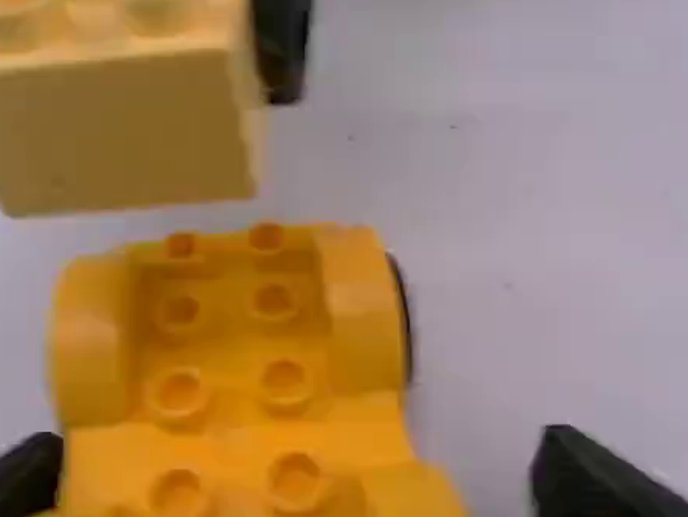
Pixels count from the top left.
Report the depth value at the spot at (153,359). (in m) roughly 0.093 m
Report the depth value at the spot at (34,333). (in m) roughly 0.131 m
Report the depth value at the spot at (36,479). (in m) roughly 0.085 m
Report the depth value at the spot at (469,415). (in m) roughly 0.118 m
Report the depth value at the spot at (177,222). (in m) roughly 0.157 m
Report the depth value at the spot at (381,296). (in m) roughly 0.091 m
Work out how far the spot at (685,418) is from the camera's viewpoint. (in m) roughly 0.119 m
